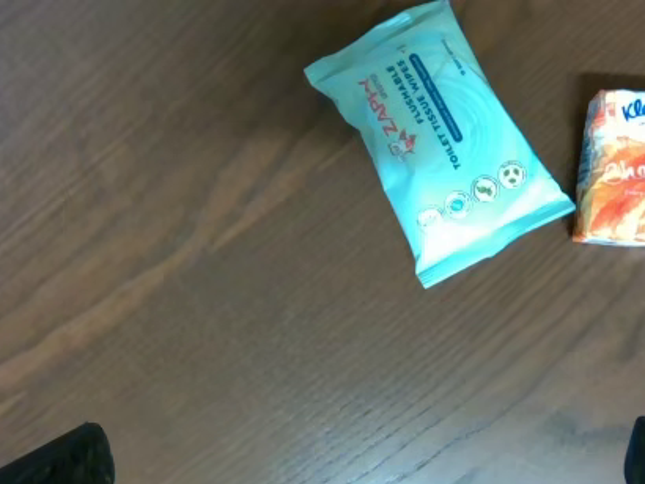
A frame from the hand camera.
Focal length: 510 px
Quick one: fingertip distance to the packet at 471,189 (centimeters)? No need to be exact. 18 centimeters
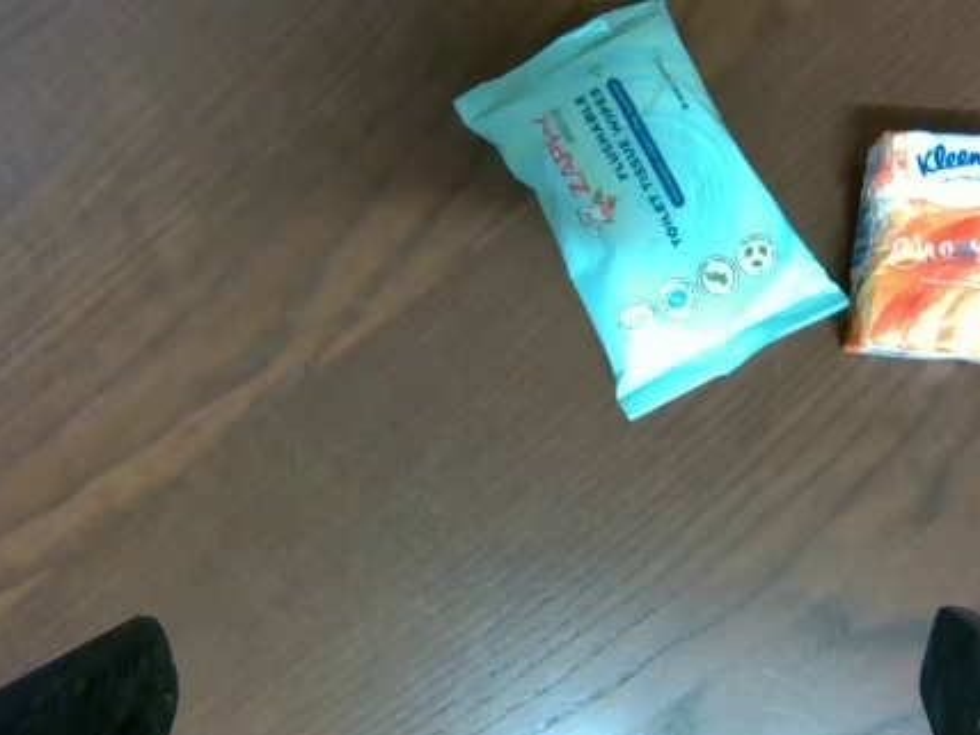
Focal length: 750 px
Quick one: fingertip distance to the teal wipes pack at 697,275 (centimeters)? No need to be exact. 18 centimeters
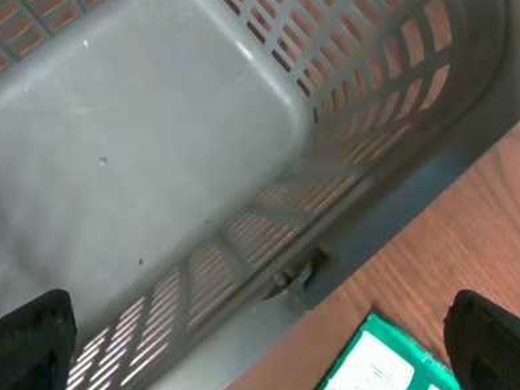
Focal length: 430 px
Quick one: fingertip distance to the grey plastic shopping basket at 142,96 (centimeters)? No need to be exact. 35 centimeters
